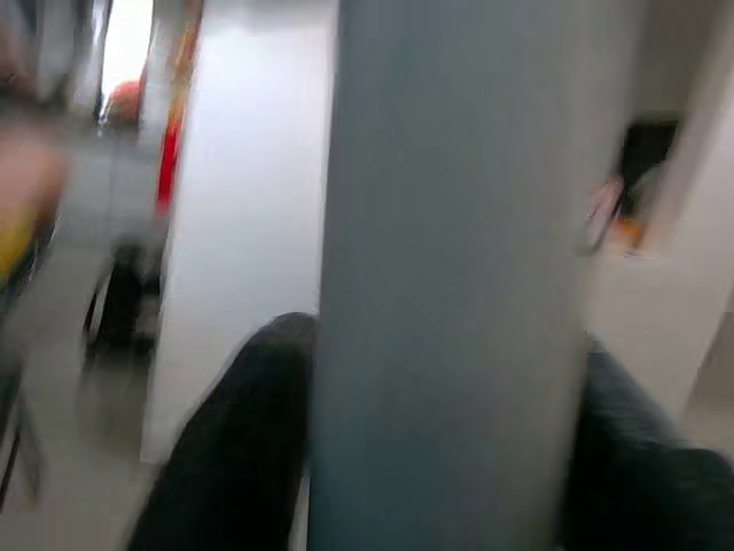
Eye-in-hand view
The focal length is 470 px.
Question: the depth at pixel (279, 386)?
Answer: Approximately 0.066 metres

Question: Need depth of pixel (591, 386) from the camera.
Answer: Approximately 0.064 metres

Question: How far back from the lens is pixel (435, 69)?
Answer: Approximately 0.053 metres

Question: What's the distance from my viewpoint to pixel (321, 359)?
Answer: Approximately 0.066 metres

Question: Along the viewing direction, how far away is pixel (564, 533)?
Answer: Approximately 0.065 metres

